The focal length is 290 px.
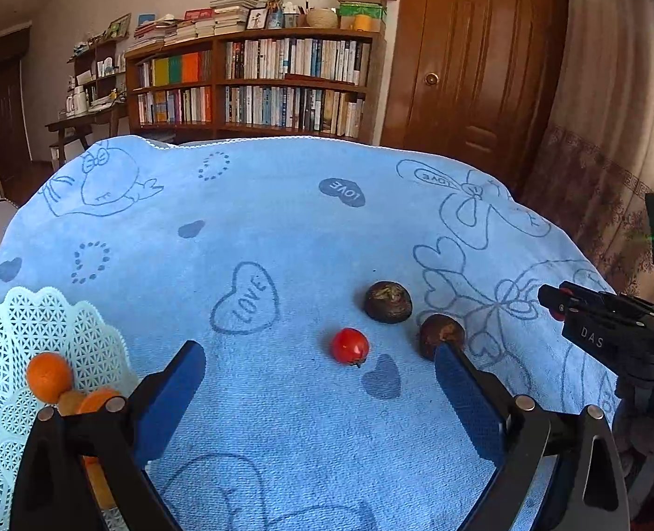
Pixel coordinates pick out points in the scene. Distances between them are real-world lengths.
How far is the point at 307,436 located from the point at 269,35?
1.48m

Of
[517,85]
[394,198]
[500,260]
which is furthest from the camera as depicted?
[517,85]

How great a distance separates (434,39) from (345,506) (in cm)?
156.1

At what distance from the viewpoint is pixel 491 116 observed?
3.622 ft

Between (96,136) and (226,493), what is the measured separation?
3.18 meters

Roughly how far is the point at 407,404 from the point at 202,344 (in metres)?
0.16

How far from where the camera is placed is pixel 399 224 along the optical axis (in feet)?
1.14

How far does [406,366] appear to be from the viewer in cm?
20.4

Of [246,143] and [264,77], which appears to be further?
[264,77]

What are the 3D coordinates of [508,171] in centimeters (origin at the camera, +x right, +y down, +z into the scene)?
(94.0, -48.3, 121.1)

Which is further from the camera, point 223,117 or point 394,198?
point 223,117

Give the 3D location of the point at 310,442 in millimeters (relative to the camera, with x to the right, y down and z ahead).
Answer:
(-9, 109, 154)

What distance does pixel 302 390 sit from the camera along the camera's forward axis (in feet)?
0.59

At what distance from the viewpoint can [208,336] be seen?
0.20 metres

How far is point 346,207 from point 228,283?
18.8cm

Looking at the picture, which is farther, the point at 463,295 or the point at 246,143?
the point at 246,143

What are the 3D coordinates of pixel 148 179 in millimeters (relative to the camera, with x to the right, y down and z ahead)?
(-276, -133, 369)

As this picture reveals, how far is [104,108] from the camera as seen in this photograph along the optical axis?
4.088 feet

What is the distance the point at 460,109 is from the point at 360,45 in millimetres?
566

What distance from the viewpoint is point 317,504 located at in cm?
12.2

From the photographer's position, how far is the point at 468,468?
5.54 inches

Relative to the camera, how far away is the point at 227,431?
0.15 metres

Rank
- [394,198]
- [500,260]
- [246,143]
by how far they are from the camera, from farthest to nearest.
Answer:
[246,143]
[394,198]
[500,260]
